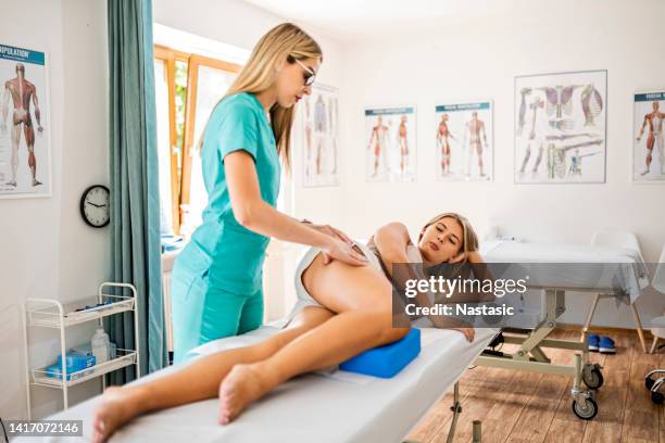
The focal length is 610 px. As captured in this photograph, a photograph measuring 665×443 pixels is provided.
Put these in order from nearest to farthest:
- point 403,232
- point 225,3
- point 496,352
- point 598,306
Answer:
point 403,232
point 496,352
point 225,3
point 598,306

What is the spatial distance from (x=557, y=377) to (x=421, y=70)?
262cm

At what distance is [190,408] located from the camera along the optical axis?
1209mm

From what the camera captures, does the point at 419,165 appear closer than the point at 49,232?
No

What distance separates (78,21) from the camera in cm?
269

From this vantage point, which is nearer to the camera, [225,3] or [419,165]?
[225,3]

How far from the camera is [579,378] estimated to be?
2.74 m

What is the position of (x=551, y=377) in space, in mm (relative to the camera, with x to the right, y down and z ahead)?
(1183, 842, 3320)

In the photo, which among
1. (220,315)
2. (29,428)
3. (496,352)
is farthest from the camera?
(496,352)

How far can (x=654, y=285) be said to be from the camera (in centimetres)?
349

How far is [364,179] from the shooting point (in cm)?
515

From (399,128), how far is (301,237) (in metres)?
3.60

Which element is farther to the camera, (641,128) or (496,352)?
(641,128)

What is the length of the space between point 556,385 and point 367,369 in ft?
6.94

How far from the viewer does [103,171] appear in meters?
2.83

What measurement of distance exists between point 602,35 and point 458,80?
3.42 feet

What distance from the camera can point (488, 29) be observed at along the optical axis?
458 centimetres

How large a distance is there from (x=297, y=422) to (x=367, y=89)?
4204 millimetres

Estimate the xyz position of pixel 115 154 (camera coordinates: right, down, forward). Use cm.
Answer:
(-97, -30, 275)

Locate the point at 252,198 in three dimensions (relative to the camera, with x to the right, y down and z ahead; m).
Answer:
(-0.19, -0.05, 1.43)

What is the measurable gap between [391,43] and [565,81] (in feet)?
4.57

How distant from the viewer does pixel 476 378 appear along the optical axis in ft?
10.9

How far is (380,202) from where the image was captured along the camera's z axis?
5102 mm
